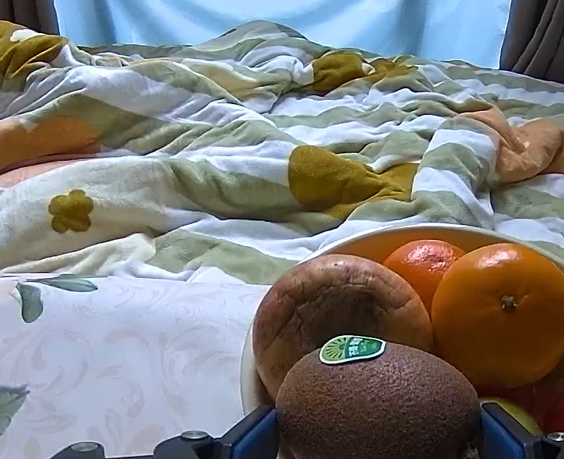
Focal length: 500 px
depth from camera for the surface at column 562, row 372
around 19.3 centimetres
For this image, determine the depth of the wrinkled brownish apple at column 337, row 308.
around 17.7 centimetres
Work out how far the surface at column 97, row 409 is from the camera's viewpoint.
around 22.4 centimetres
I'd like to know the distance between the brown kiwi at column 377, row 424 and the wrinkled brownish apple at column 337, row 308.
around 6.5 centimetres
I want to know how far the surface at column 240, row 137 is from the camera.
around 73.8 centimetres
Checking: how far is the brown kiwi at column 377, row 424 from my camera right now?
around 11.5 centimetres
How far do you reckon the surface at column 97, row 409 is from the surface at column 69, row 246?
around 43.5 centimetres
